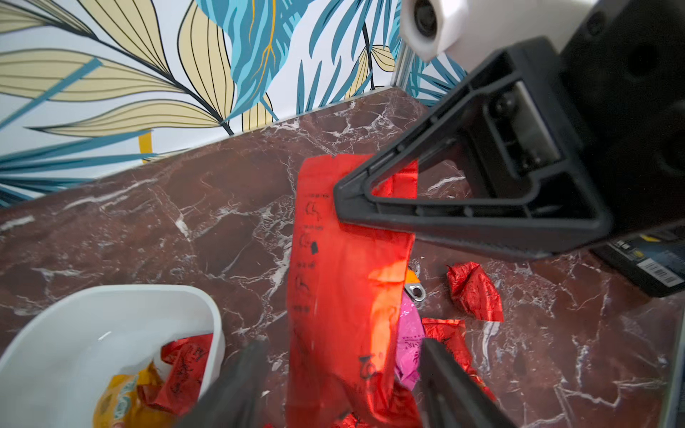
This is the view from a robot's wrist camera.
Input: Under 6 cm from my fingertips to the red bag @ (x=348, y=262)?
Output: yes
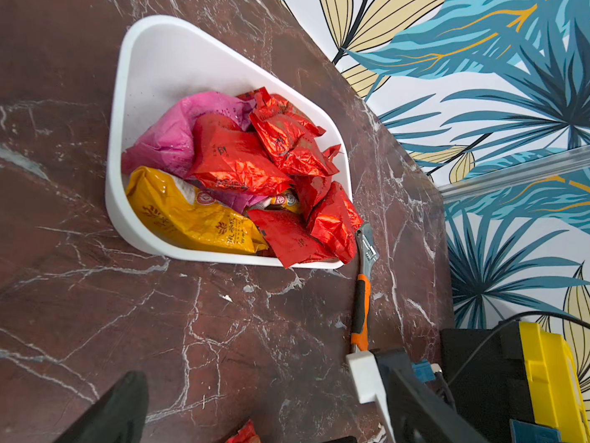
Input: Under 6 cm from my fingertips to the yellow packet @ (x=176, y=210)?
Output: no
